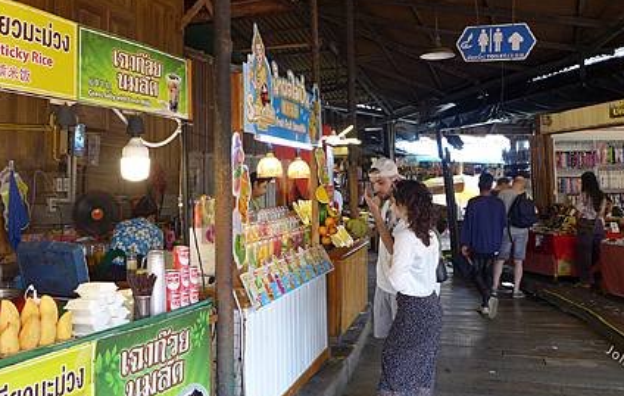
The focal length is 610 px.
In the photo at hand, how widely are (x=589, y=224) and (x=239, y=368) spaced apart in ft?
24.9

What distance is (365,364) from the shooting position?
6684 mm

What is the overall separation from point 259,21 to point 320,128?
226 inches

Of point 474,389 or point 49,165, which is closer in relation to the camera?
point 474,389

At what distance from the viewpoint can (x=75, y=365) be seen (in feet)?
8.69

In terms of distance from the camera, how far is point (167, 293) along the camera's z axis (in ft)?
11.1

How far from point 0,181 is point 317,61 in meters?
3.65

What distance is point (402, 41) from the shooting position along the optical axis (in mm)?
11795

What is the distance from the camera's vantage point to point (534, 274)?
11390mm

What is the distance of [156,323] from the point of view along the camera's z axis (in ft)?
10.4

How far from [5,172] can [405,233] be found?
13.9ft

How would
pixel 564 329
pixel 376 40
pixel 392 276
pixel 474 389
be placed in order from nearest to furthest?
1. pixel 392 276
2. pixel 474 389
3. pixel 564 329
4. pixel 376 40

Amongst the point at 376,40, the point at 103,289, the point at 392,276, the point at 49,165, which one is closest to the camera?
the point at 103,289

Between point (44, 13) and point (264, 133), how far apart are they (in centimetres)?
212

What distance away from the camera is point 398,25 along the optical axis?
34.4 feet

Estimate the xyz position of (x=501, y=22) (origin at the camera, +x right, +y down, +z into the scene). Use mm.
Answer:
(2873, -2674, 9357)

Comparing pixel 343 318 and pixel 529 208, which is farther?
pixel 529 208

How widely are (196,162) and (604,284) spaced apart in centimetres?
665

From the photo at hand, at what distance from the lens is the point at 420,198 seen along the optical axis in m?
4.11

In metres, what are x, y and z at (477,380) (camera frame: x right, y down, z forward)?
(1.58, 1.75, 6.06)

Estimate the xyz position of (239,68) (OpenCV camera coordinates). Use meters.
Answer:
(-0.58, -1.03, 4.76)

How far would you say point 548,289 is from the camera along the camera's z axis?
32.7 feet

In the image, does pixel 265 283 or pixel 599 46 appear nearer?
pixel 265 283
